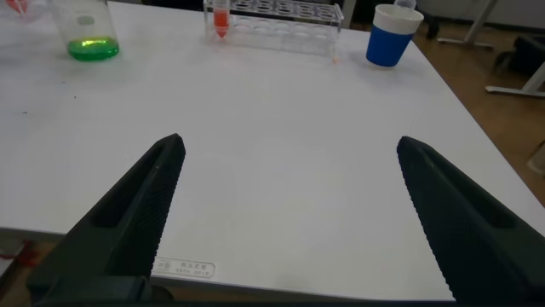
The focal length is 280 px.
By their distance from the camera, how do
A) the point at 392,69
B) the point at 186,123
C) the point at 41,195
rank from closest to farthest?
1. the point at 41,195
2. the point at 186,123
3. the point at 392,69

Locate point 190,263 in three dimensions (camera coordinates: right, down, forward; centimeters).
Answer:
(-6.3, 8.4, 21.7)

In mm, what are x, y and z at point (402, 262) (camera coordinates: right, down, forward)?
(113, 90, 234)

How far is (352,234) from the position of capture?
249 millimetres

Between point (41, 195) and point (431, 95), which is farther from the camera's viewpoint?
point (431, 95)

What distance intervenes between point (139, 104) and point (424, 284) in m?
0.37

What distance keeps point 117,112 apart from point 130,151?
3.08 inches

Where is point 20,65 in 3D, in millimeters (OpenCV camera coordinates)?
(-363, -133, 399)

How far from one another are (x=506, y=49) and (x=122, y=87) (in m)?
3.52

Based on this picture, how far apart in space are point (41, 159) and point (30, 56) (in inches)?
9.87

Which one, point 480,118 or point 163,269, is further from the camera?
point 480,118

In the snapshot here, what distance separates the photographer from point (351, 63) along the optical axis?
50.0cm

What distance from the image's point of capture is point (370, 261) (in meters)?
0.23

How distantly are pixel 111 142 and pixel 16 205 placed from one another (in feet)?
0.32

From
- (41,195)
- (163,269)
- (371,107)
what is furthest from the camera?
(371,107)

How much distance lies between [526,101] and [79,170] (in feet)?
8.69

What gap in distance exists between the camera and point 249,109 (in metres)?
0.37

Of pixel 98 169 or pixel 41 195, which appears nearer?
pixel 41 195

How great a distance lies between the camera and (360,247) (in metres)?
0.24

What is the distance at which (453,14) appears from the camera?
3043 mm

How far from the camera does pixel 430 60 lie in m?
2.32

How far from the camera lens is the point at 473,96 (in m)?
1.94

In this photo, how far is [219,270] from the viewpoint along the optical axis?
0.21 metres
